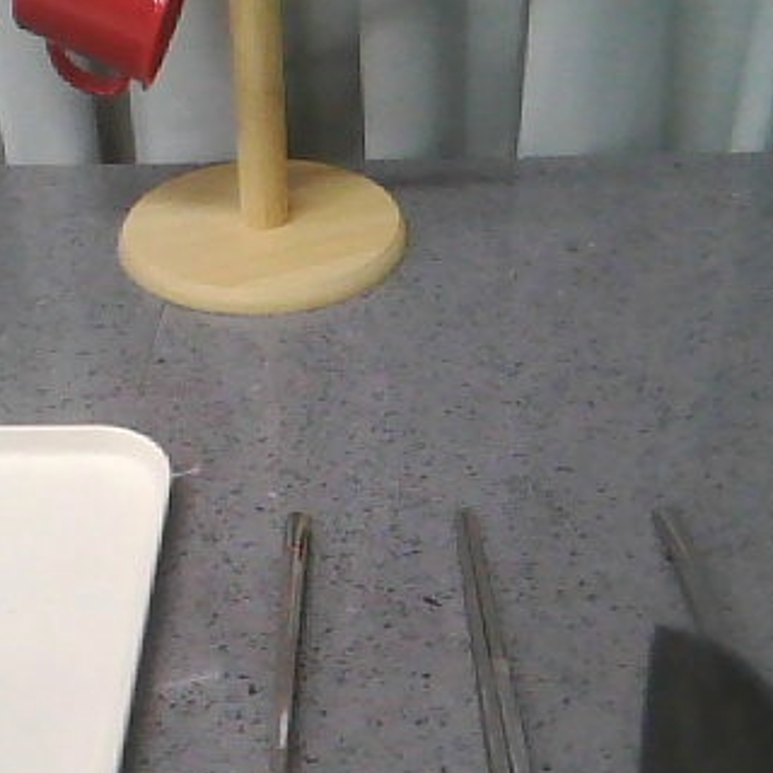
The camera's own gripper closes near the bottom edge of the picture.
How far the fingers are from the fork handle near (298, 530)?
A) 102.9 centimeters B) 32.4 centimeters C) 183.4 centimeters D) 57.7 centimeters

B

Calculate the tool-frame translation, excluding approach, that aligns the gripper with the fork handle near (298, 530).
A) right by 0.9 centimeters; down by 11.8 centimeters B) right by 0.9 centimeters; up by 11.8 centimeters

A

